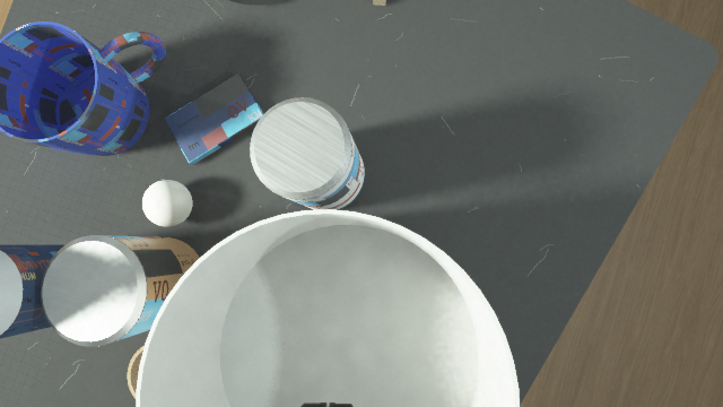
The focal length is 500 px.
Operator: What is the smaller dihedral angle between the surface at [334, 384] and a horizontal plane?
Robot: 0 degrees
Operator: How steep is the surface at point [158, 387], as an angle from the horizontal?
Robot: 90 degrees
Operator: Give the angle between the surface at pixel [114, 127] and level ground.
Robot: 87 degrees
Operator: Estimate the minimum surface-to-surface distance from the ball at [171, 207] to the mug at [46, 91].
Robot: 0.047 m
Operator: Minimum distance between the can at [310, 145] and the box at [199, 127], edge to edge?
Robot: 0.040 m
